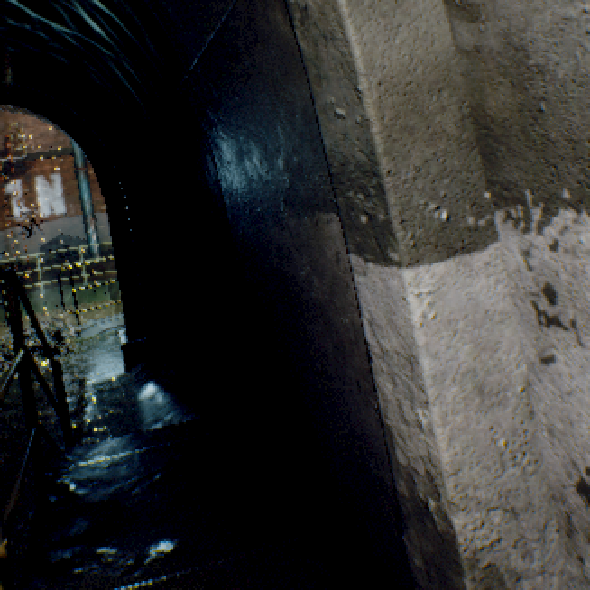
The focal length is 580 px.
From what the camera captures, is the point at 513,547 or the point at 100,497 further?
the point at 100,497

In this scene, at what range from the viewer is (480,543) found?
138 centimetres

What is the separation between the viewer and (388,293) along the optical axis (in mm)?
1344

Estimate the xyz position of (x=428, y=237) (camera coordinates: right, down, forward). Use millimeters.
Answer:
(262, -129, 1255)

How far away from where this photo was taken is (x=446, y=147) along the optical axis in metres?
1.24

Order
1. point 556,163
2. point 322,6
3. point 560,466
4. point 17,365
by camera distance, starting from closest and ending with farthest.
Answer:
1. point 556,163
2. point 322,6
3. point 560,466
4. point 17,365

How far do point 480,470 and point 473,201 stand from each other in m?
0.55

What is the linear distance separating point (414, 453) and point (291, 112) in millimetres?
1267

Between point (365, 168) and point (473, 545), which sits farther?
point (473, 545)

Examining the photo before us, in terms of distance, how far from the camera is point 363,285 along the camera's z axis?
146 cm

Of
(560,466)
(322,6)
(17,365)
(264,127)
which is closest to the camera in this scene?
(322,6)

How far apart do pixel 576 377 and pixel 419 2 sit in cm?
78

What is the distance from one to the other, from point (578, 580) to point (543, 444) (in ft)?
0.87

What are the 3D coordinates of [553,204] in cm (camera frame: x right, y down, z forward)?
(45, -18, 114)

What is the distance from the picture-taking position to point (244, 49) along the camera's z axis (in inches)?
93.1

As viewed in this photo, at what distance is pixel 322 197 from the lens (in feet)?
6.94

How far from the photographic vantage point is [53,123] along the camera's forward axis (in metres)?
7.44

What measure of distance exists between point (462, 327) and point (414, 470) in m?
0.37

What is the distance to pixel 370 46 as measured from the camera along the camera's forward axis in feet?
3.80

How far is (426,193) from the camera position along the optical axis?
4.07 feet

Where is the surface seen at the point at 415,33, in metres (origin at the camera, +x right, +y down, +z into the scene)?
(0.25, -0.54, 1.19)

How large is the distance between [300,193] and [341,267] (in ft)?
1.24

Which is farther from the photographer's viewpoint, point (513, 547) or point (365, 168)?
point (513, 547)
